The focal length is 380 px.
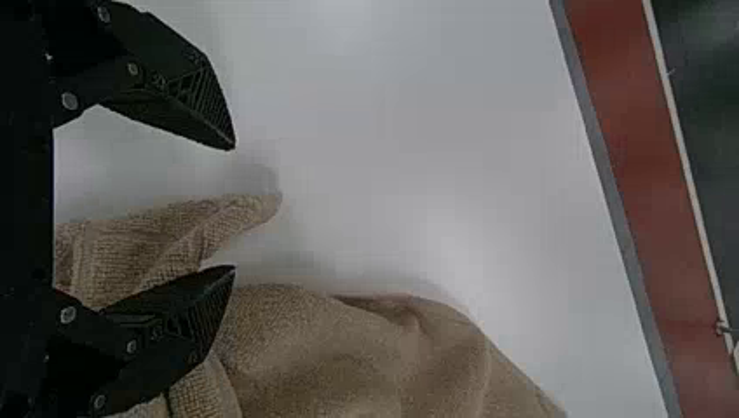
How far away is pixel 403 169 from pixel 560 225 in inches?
8.03

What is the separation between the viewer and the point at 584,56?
1892mm

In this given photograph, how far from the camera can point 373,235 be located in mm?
282

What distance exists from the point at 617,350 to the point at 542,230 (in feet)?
0.645

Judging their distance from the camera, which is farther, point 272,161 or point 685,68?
point 685,68

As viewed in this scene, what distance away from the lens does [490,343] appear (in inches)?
13.09

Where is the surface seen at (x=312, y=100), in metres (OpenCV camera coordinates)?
(-0.040, -0.075, 0.262)

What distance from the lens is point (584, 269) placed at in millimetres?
412

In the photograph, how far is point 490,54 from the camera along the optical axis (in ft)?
1.145

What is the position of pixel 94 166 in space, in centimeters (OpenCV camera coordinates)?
(-14.8, -2.2, 20.1)

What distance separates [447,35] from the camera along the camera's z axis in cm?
32.4

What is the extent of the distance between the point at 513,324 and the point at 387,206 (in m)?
0.177

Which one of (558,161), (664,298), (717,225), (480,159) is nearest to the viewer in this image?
(480,159)

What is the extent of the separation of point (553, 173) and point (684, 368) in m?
2.872

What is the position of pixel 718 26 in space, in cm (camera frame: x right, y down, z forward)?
(268.2, -138.8, 288.3)

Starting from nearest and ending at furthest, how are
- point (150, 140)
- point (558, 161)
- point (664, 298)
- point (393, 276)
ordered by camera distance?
1. point (150, 140)
2. point (393, 276)
3. point (558, 161)
4. point (664, 298)

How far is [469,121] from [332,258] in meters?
0.175

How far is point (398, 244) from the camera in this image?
29.3 centimetres

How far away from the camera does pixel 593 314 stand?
0.417 m

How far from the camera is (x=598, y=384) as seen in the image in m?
0.419

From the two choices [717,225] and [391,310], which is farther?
[717,225]

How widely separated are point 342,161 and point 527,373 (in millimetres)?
274
